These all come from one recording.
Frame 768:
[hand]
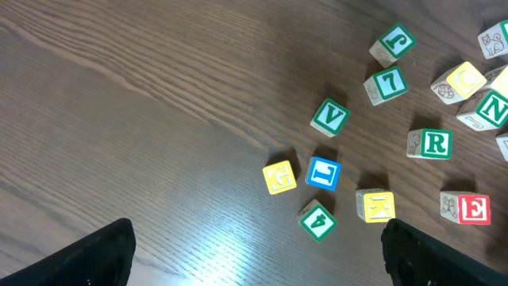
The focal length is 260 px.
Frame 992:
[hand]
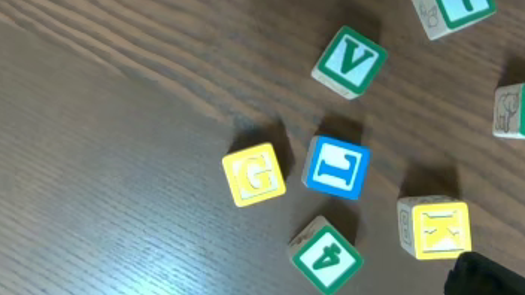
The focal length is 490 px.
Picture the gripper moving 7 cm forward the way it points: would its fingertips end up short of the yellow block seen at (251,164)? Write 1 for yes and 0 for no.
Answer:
1
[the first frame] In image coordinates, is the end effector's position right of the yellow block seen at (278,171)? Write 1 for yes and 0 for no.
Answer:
0
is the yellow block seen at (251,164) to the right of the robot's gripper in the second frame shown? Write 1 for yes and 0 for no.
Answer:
1
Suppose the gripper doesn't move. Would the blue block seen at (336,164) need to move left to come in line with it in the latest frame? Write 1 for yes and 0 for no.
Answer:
1
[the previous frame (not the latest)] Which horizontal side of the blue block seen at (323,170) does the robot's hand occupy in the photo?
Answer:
Left
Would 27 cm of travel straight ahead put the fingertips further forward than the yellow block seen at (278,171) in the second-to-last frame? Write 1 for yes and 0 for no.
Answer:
1
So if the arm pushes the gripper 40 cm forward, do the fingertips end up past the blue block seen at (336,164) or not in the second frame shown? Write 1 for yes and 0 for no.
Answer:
1
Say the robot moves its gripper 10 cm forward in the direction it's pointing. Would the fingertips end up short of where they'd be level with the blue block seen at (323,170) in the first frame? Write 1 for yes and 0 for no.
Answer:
1
